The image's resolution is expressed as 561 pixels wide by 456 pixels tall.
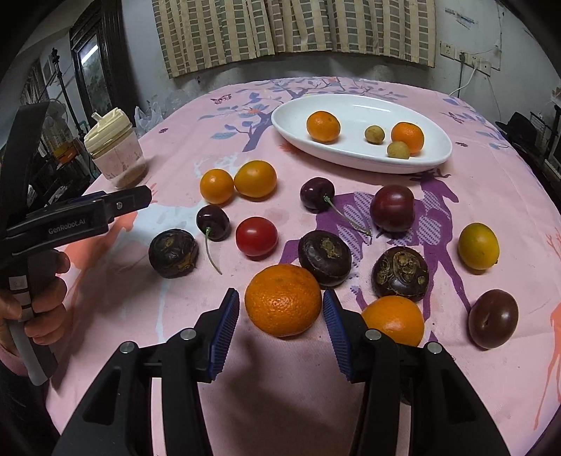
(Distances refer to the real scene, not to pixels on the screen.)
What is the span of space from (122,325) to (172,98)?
127.8 centimetres

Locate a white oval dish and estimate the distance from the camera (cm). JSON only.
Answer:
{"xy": [354, 105], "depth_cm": 31.9}

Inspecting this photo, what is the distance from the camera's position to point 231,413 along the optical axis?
93 millimetres

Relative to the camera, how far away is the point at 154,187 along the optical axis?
23.9 centimetres

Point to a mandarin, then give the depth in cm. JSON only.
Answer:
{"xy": [282, 299], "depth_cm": 10.6}

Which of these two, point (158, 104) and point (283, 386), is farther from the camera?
point (158, 104)

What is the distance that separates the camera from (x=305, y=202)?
181 millimetres

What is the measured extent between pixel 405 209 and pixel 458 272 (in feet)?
0.230

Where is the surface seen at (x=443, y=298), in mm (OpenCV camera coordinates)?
(116, 43, 120)

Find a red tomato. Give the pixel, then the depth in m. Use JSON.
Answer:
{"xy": [256, 237], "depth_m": 0.150}

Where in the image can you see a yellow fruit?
(478, 246)

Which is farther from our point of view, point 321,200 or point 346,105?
point 346,105

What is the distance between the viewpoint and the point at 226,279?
6.02 inches

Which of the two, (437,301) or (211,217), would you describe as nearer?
(437,301)

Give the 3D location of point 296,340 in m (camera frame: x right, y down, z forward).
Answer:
(0.008, 0.061, 0.120)

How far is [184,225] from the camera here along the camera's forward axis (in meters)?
0.195

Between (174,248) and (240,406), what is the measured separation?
0.121 m

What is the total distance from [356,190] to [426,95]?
56.5 centimetres

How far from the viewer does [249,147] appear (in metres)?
0.274

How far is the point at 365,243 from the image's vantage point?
0.160m

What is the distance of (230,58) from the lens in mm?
748
